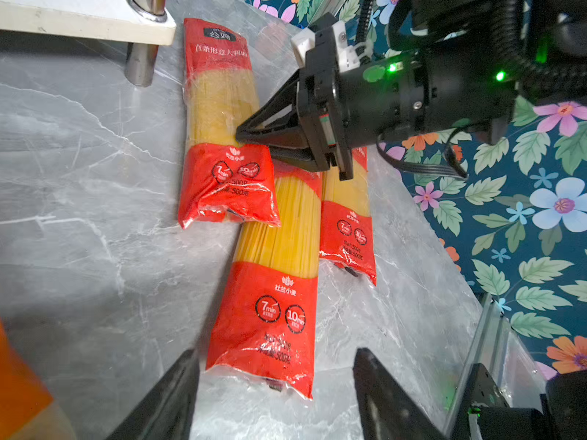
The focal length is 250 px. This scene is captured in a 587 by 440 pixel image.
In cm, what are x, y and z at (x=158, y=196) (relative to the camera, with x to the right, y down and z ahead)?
(-11.7, -1.9, 20.6)

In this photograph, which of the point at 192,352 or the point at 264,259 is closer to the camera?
the point at 192,352

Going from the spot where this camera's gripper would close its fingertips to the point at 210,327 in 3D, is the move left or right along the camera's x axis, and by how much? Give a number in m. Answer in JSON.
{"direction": "left", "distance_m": 0.059}

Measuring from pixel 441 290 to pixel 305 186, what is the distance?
1.037 ft

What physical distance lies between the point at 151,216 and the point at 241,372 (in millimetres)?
136

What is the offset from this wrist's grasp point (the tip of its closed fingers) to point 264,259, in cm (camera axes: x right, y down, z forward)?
(-2.0, -1.9, 11.9)

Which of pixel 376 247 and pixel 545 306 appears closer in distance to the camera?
pixel 376 247

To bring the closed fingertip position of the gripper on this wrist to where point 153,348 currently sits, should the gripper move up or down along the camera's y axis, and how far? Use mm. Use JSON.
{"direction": "down", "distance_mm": 28}

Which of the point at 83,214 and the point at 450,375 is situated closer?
the point at 83,214

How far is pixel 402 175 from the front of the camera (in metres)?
0.618

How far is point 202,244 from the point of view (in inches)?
8.31

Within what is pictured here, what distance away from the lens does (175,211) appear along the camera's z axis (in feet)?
0.686

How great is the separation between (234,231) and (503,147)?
538mm

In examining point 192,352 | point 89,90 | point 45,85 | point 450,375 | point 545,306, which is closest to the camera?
point 192,352

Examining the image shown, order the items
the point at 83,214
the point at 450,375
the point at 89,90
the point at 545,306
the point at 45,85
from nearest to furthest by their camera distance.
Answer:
the point at 83,214, the point at 45,85, the point at 89,90, the point at 450,375, the point at 545,306

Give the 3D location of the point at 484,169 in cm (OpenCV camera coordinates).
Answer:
(38.0, -9.4, 51.5)

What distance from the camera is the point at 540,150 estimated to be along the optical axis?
459mm

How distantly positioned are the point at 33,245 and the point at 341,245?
258 millimetres

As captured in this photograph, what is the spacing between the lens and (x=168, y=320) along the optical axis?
0.170 metres

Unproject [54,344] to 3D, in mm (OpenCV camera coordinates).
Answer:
(-135, 66, 130)

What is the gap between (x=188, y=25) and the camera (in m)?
0.299

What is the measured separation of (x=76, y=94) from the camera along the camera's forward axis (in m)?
0.201

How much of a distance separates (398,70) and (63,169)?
24.8cm

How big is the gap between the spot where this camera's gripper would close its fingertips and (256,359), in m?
0.092

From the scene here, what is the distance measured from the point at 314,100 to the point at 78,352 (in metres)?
0.207

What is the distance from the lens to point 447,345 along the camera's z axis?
36.6 cm

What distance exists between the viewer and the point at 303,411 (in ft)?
0.653
